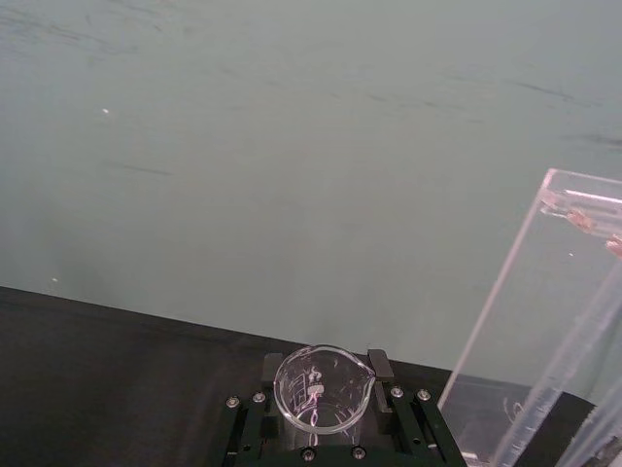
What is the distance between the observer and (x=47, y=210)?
27.08 inches

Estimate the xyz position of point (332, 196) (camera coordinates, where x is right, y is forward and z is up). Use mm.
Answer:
(38, 629, 63)

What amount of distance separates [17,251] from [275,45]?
0.636 metres

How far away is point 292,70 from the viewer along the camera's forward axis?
0.543 meters

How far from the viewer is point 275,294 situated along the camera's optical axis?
0.741 m

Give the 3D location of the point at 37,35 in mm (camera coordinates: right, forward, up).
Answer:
(-395, 551, 289)

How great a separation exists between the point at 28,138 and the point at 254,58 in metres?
0.404

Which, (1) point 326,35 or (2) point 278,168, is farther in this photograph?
(2) point 278,168

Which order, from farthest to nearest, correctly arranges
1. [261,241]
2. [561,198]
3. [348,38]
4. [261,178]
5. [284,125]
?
[261,241] → [261,178] → [284,125] → [348,38] → [561,198]

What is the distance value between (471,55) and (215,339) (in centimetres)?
48.3

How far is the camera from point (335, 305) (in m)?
0.744

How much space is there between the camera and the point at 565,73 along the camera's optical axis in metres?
0.510

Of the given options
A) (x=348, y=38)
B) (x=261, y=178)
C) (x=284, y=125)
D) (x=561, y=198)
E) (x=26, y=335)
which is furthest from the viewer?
(x=261, y=178)

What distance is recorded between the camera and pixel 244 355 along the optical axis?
0.955 feet

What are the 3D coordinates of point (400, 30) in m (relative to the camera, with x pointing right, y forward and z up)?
(0.121, 0.505, 0.271)

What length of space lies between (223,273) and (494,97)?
0.535 metres

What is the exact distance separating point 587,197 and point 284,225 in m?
0.541

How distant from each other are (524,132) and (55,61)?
2.290 ft

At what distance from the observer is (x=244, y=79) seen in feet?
1.820

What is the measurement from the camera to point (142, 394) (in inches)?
9.73

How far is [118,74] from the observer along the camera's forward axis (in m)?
0.567

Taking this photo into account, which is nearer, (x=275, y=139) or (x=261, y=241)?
(x=275, y=139)

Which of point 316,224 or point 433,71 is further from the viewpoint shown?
point 316,224
